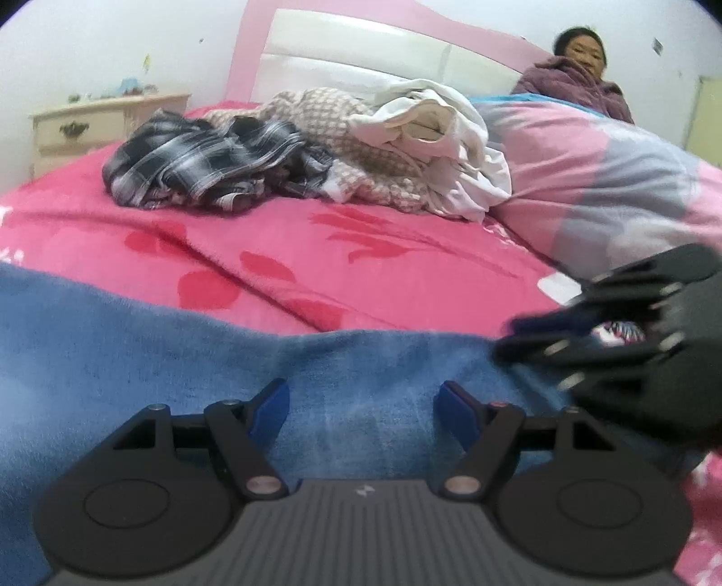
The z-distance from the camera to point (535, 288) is 33 centimetres.
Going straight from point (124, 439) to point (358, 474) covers 9 centimetres.
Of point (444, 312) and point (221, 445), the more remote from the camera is point (444, 312).
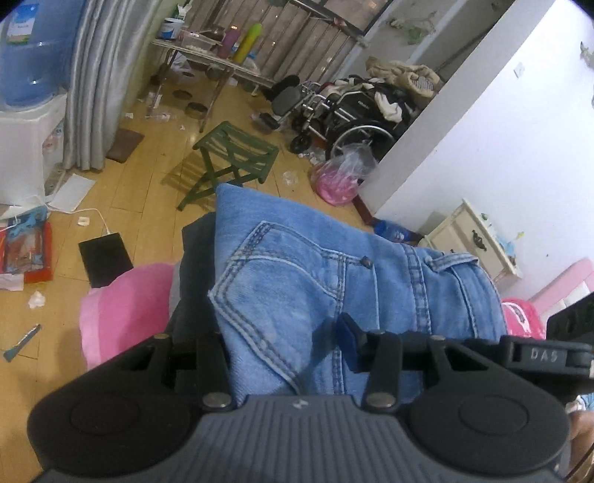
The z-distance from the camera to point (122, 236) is 77 centimetres.
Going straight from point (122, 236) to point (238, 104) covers 139 centimetres.
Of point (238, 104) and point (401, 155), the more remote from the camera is point (238, 104).
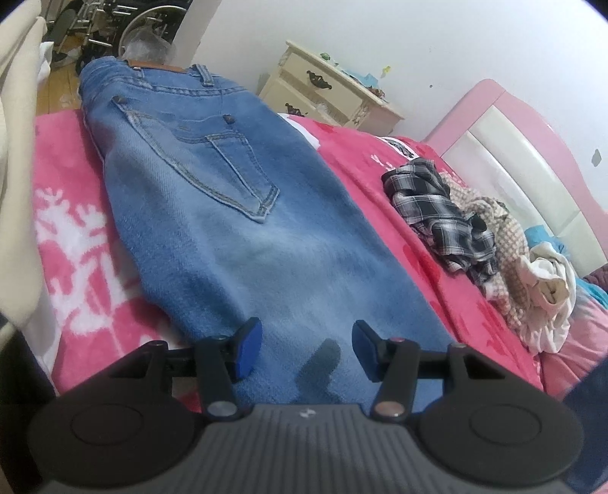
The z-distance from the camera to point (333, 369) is 16 centimetres.
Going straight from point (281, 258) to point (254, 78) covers 152 centimetres.
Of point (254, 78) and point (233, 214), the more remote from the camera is point (254, 78).
